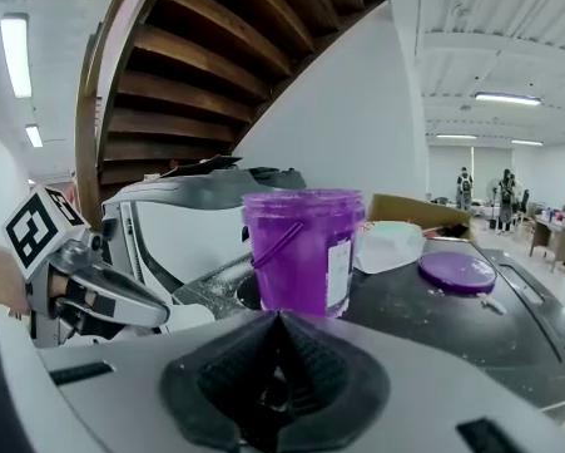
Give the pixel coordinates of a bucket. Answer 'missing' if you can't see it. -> (302, 250)
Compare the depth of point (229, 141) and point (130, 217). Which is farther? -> point (229, 141)
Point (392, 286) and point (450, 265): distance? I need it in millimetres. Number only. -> 156
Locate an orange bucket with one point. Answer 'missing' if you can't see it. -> missing
